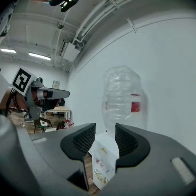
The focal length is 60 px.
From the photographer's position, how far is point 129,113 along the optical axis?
0.266m

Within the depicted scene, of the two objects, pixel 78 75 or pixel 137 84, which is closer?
pixel 137 84

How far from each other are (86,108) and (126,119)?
35.80 inches

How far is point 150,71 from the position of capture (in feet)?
1.109

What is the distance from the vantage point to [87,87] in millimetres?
1162

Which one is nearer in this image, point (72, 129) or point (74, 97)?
point (72, 129)

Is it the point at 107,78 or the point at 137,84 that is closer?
the point at 137,84

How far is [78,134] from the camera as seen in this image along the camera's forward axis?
0.071m

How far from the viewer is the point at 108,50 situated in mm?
794

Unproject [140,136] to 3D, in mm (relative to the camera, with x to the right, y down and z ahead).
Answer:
(52, 49, 54)

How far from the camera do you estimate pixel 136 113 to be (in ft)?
0.875

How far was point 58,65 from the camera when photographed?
3069mm

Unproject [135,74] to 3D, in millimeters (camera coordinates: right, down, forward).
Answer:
(221, -141, 287)

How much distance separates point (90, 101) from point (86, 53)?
1764 millimetres

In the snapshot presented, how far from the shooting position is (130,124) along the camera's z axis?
0.263 meters

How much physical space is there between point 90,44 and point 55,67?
286.3cm

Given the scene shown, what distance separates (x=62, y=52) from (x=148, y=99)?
3012 mm
